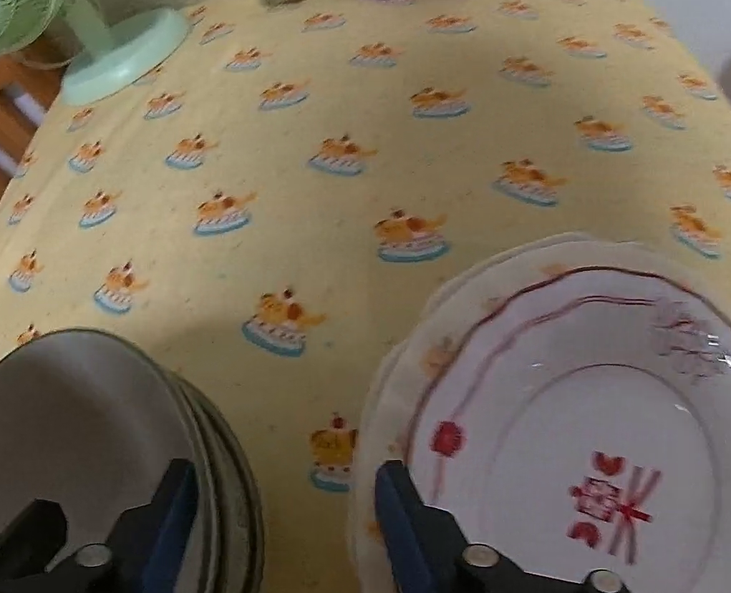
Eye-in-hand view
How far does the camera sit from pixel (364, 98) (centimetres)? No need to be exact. ~30cm.
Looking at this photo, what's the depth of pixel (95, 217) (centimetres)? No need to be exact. ~28cm.
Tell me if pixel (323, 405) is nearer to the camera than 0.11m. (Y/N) N.
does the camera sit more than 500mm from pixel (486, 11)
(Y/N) N.
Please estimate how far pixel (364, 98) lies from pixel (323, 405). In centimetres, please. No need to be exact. ~22cm.
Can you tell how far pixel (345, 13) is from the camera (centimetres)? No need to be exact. ~36cm.
